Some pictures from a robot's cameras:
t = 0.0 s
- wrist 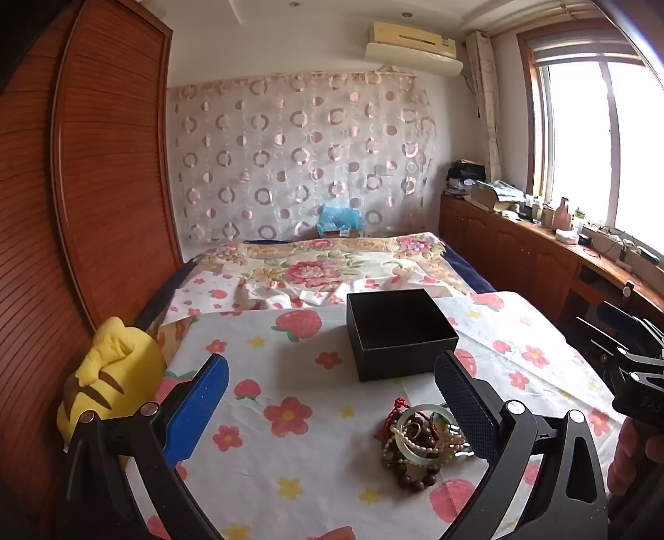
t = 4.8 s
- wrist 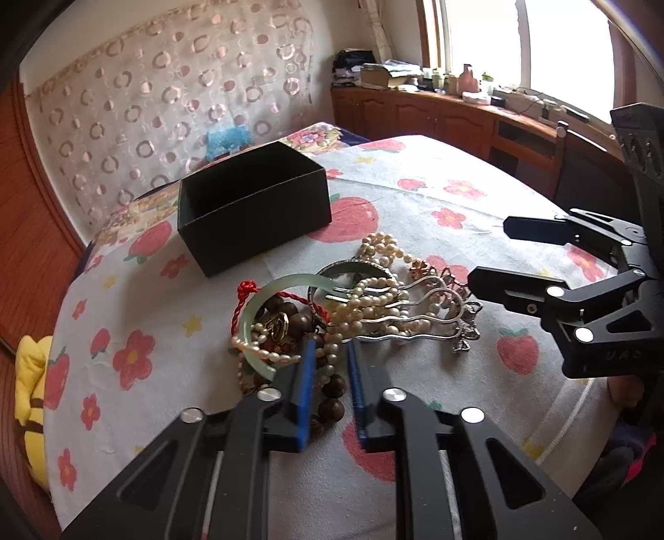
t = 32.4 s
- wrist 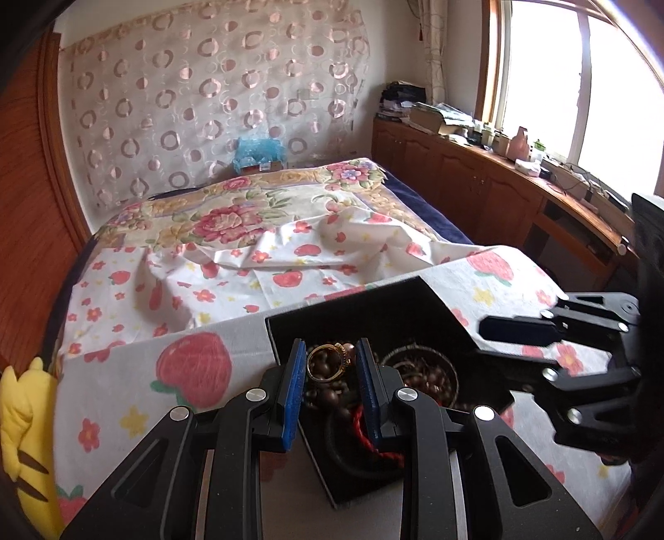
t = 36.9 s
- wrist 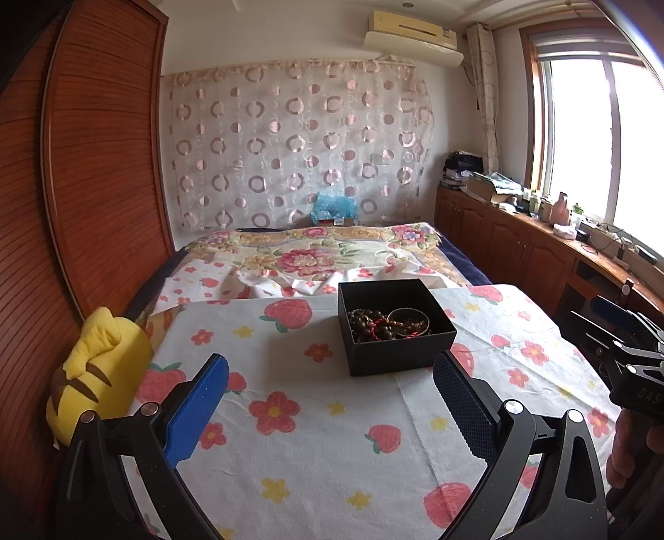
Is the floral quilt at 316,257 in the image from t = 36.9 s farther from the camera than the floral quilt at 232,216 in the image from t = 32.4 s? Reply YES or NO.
YES
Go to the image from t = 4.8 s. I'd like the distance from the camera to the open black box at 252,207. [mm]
183mm
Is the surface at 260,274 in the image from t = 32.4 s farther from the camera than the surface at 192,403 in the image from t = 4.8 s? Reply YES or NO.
YES
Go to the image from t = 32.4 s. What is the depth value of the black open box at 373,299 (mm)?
189mm
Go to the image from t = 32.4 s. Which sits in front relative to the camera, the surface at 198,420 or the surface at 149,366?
the surface at 198,420
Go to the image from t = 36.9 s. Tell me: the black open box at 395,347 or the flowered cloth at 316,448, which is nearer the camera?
the flowered cloth
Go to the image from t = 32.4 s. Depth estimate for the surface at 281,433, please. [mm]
66mm
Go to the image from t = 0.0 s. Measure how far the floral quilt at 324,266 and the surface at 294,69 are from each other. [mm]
1684mm
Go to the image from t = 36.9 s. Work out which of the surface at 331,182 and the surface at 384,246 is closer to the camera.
the surface at 384,246
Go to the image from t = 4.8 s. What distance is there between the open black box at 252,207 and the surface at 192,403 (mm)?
147mm
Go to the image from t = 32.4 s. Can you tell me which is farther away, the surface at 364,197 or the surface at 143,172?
the surface at 143,172
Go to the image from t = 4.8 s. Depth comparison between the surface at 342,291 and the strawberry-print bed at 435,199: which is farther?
the strawberry-print bed at 435,199
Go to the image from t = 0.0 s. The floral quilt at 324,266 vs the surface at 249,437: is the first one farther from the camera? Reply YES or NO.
YES
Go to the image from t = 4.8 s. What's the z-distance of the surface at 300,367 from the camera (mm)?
93mm
